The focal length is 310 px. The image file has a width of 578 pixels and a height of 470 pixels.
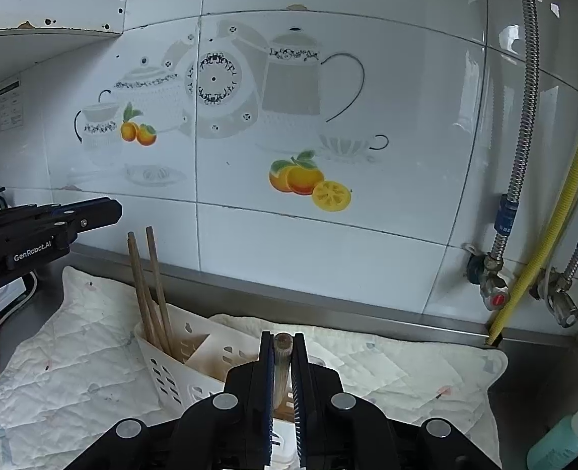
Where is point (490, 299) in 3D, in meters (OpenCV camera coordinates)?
(0.226, 0.066, 0.287)

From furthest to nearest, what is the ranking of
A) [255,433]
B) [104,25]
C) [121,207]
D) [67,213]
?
[104,25], [121,207], [67,213], [255,433]

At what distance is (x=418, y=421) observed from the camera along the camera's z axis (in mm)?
348

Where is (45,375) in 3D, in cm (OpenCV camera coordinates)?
(-37.9, 20.8, 33.3)

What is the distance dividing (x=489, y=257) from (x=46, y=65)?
2.394 ft

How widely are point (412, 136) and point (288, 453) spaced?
37.4cm

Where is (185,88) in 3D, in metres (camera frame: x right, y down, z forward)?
(-0.127, -0.186, 0.341)

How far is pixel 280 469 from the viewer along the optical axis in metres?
0.28

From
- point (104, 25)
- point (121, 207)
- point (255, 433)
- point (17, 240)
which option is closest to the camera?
point (255, 433)

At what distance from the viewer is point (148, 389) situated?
1.184ft

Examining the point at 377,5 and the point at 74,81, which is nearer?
the point at 377,5

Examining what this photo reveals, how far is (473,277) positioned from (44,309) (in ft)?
2.51

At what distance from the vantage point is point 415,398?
0.38 m

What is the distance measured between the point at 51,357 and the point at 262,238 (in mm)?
402

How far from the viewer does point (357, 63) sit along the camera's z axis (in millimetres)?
293

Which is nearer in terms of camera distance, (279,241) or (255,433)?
(255,433)

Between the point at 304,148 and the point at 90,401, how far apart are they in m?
0.44

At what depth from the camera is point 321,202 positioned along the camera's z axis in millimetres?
369

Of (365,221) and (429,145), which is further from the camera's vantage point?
(365,221)

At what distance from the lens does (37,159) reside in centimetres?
43.5

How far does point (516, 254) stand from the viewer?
33.0 centimetres

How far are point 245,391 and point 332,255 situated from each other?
0.32m

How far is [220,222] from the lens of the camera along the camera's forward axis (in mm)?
410
